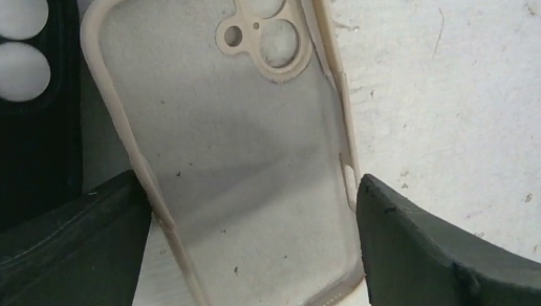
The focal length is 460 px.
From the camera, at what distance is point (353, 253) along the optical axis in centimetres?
21.0

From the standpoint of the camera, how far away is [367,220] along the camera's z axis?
0.428 feet

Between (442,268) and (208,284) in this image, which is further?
(208,284)

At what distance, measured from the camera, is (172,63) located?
0.460ft

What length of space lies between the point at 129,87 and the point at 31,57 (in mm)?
28

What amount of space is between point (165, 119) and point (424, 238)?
89 millimetres

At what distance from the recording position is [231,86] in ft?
0.499

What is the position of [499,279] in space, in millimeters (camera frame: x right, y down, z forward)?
(32, 18, 65)

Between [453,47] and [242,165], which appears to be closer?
[242,165]

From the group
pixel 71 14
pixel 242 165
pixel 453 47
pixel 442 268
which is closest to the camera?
pixel 442 268

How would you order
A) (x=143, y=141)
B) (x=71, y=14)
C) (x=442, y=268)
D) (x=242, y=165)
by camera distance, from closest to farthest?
(x=442, y=268) → (x=71, y=14) → (x=143, y=141) → (x=242, y=165)

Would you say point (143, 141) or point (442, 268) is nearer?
point (442, 268)

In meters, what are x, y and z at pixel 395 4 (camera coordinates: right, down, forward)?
(0.047, -0.056, 0.169)

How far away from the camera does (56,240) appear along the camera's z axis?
0.291ft

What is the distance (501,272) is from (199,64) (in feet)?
0.344

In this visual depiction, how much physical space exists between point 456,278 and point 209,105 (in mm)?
101

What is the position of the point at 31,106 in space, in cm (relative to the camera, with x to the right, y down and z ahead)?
(-6.8, -1.3, 12.8)

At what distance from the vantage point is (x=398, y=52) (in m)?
0.178

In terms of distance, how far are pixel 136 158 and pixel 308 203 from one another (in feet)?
0.252

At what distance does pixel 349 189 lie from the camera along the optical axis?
0.194 meters

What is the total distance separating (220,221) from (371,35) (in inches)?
3.54

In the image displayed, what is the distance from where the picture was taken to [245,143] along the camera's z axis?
163mm

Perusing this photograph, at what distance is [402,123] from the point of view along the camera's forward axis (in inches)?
7.58
